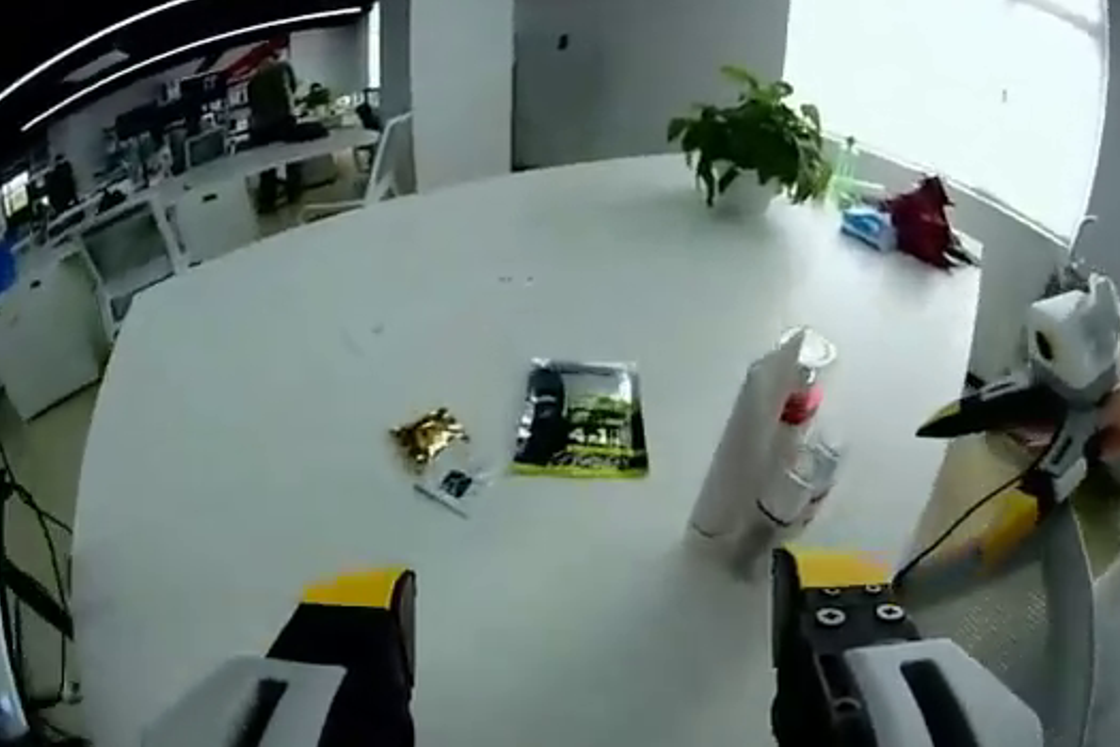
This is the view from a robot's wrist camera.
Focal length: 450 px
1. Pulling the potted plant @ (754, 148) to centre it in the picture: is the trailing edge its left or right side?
right
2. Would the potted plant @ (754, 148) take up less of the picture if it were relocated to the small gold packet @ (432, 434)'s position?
no
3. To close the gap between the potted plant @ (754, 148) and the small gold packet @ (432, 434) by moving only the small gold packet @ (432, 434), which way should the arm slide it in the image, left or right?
right
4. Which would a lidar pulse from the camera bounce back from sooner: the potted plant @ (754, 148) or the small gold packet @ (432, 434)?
the small gold packet
